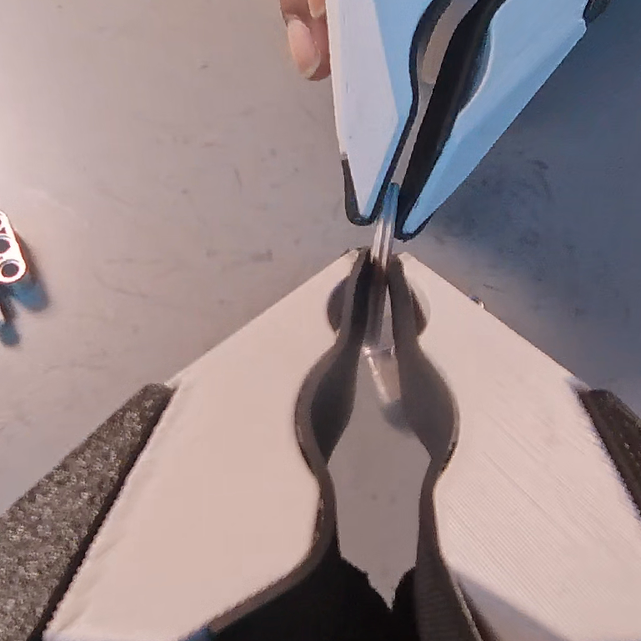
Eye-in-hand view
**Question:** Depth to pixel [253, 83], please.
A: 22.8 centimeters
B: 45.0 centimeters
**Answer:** A: 22.8 centimeters

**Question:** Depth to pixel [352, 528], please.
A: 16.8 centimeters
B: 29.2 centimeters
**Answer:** A: 16.8 centimeters

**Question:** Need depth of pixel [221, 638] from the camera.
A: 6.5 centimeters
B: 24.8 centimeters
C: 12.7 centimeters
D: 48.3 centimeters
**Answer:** A: 6.5 centimeters

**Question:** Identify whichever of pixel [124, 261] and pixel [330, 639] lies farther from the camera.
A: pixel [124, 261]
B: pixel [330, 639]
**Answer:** A: pixel [124, 261]

